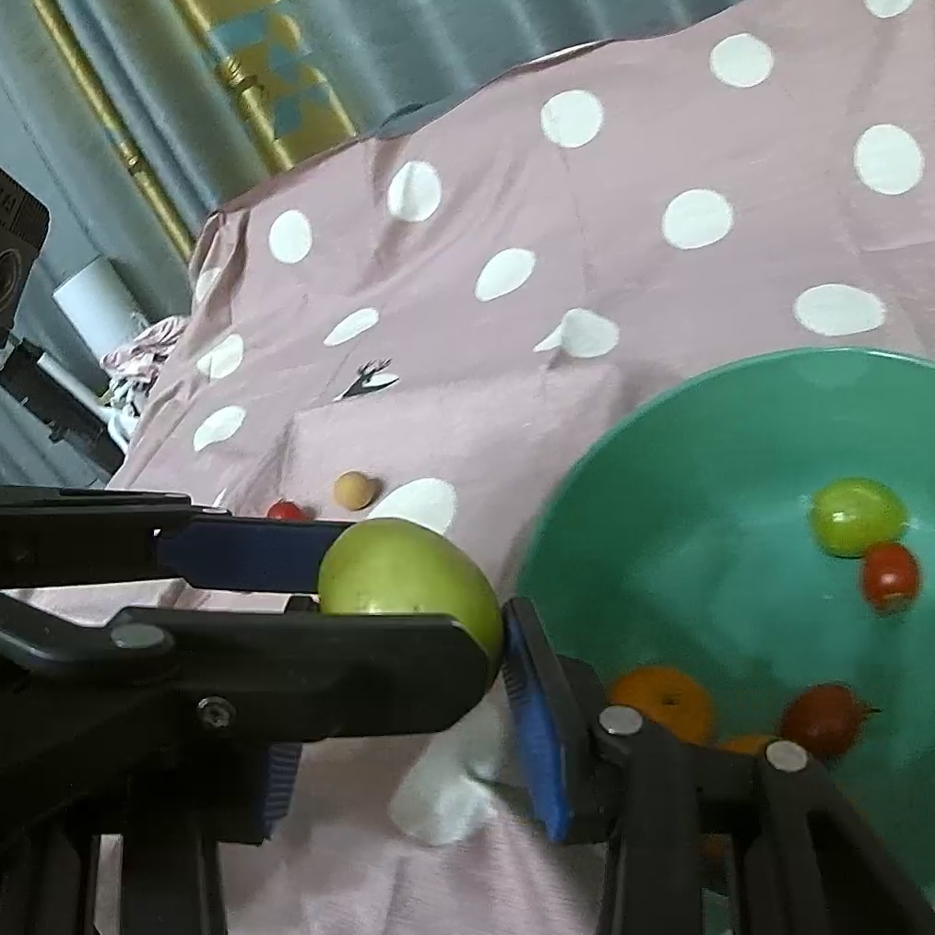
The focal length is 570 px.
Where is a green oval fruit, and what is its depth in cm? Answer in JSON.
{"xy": [384, 568], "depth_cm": 10.8}
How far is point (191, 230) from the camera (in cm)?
109.2
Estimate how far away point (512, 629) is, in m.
0.10
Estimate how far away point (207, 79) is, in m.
0.93
